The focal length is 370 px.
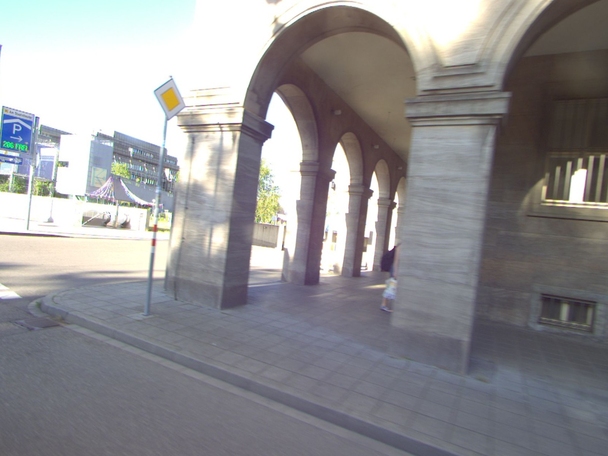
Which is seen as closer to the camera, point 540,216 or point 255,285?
point 540,216

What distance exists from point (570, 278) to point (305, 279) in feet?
18.2

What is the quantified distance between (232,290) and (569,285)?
5928mm

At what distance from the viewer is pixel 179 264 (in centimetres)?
634

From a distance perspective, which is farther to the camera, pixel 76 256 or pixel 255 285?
pixel 76 256

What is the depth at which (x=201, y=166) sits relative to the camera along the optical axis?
6.23 m

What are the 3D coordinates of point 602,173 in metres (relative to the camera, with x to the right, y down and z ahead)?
(8.55, -1.50, 10.92)

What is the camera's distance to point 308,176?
32.0 ft

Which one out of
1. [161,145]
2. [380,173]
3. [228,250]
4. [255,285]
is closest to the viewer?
[161,145]

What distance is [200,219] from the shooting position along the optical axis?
6.20m

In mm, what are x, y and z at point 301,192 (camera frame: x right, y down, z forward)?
(-57, -873, 9783)

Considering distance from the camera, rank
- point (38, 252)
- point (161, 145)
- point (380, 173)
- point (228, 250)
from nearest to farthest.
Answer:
point (161, 145) → point (228, 250) → point (38, 252) → point (380, 173)

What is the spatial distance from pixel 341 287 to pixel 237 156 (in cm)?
502

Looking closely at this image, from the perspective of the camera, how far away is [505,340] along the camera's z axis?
604 cm

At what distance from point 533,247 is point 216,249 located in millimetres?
5767

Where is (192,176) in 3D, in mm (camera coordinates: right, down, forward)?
(-1877, -842, 6316)

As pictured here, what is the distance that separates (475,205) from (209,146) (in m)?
4.11

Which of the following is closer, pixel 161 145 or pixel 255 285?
pixel 161 145

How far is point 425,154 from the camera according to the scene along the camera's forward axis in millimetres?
4616

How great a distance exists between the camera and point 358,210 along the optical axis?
42.1 feet

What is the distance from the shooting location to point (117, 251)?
1274 centimetres

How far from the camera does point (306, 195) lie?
31.9ft

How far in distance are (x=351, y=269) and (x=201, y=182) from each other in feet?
25.1
